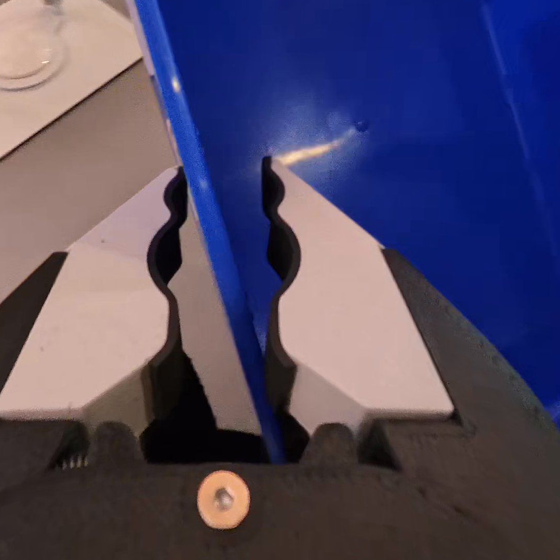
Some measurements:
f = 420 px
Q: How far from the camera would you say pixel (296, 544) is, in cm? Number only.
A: 5.2
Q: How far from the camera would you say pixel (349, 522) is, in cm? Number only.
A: 5.4
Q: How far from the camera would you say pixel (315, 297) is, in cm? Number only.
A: 8.5
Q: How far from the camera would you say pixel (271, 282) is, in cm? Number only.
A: 20.1
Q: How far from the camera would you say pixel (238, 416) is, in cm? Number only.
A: 30.6
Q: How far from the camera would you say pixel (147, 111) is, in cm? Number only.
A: 36.7
